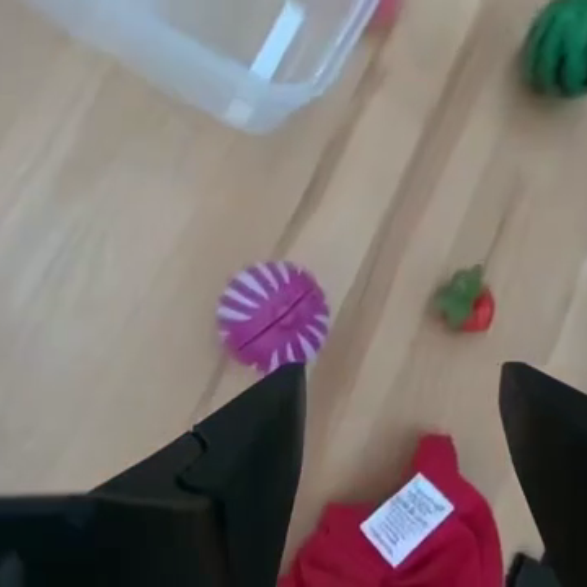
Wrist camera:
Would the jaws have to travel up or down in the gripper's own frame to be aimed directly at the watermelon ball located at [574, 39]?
Up
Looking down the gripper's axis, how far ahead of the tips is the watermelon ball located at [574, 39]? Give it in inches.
About 9.5 in
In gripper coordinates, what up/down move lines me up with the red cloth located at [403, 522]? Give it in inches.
Down: 5.4 in
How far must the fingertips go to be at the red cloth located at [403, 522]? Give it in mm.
About 175 mm
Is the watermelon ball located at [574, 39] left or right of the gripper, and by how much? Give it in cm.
Right: 11.4 cm
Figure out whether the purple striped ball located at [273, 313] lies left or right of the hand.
Left
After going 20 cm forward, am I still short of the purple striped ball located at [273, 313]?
No
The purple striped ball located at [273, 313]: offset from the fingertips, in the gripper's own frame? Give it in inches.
Left: 2.0 in, down: 1.5 in, forward: 5.4 in
